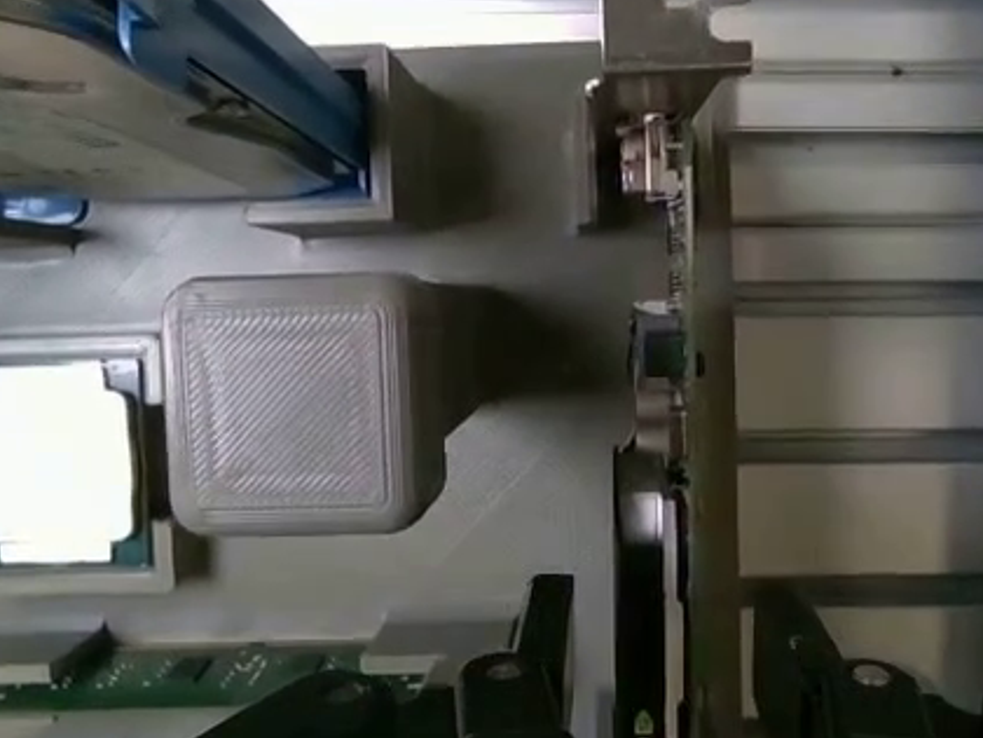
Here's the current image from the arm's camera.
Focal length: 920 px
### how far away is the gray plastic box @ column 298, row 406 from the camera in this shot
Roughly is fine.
~10cm

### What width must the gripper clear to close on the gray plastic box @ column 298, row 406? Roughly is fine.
~3cm

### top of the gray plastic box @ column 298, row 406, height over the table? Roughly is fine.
~15cm

